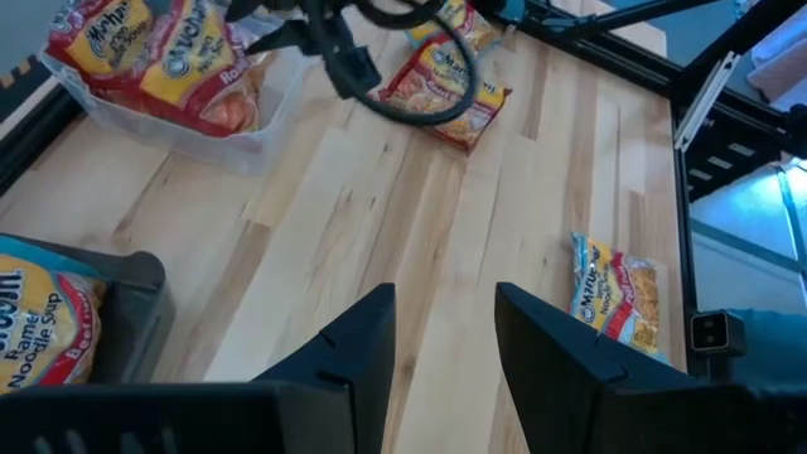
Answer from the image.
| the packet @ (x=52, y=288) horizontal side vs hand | Left |
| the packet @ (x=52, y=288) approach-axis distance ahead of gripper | 14.6 centimeters |
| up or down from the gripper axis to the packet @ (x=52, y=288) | Down |
